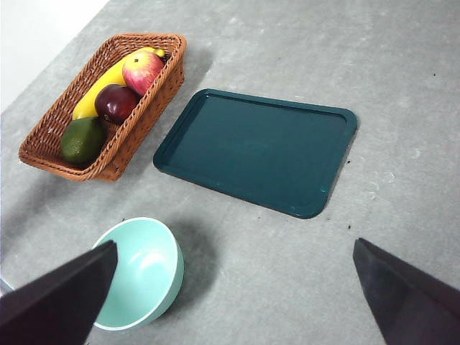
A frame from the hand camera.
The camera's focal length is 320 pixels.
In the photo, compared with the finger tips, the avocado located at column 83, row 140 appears higher.
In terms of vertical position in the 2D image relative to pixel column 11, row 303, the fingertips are further up.
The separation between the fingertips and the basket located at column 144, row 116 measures 42.8 cm.
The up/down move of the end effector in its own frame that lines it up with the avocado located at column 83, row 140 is 6.1 cm down.
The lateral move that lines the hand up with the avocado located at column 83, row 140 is 23.0 cm to the left.
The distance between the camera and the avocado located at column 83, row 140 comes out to 48.9 cm.
